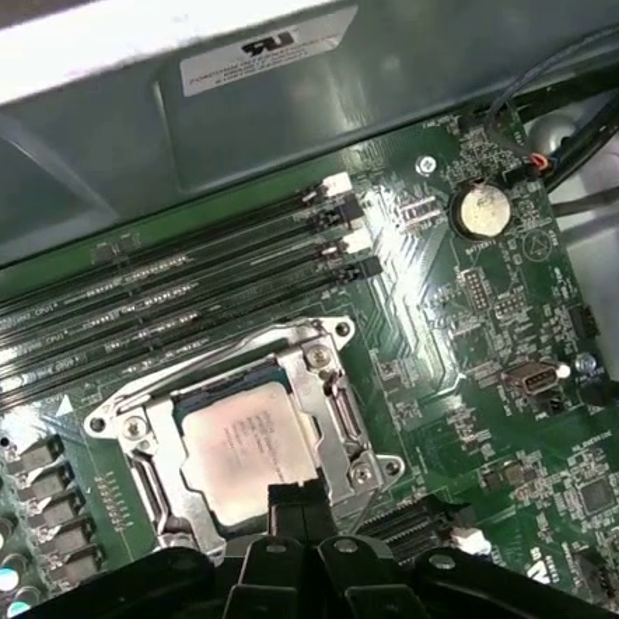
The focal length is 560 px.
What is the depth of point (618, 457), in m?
0.221
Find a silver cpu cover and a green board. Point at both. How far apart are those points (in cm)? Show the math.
Silver cpu cover: at (258, 412), depth ≈ 19.5 cm
Green board: at (460, 310), depth ≈ 21.3 cm
Offset in the image plane ≈ 8.5 cm
Depth offset = 21.3 − 19.5 = 1.8 cm
Straight-line distance = √(offset in the image plane² + depth offset²) = √(8.5² + 1.8²) = 8.7 cm
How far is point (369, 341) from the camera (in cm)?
20.9
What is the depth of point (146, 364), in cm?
19.8
